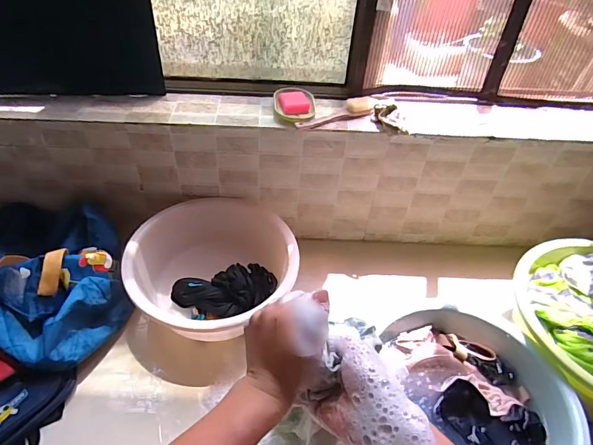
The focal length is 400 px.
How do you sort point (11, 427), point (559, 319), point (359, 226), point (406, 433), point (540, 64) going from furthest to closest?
1. point (540, 64)
2. point (359, 226)
3. point (559, 319)
4. point (11, 427)
5. point (406, 433)

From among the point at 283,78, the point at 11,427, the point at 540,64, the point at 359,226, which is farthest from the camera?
the point at 540,64

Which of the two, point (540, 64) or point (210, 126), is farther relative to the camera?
point (540, 64)

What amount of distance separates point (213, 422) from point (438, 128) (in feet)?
2.627

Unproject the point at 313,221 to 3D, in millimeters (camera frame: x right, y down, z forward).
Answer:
(45, -1, 1101)

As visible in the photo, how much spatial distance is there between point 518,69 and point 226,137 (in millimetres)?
1107

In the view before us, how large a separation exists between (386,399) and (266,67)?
857 mm

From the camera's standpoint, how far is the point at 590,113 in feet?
3.221

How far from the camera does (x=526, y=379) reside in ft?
2.537

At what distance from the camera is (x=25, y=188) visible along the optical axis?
1015 mm

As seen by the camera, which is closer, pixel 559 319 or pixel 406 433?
pixel 406 433

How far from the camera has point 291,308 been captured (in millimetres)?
365

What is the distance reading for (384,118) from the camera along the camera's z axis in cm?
89.9

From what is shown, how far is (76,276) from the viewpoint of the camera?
0.836m

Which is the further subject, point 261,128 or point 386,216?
point 386,216

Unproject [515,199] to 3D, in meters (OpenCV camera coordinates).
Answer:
(0.556, -0.057, 1.043)

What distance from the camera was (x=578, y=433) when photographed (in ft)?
2.185

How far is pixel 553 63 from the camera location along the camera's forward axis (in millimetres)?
1276

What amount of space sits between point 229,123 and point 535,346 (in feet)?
2.515

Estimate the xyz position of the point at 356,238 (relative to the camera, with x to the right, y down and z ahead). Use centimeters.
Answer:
(16.8, 4.8, 114.0)

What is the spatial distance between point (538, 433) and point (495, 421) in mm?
71

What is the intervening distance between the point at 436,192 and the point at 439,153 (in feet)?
0.399

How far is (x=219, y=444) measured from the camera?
1.008 feet
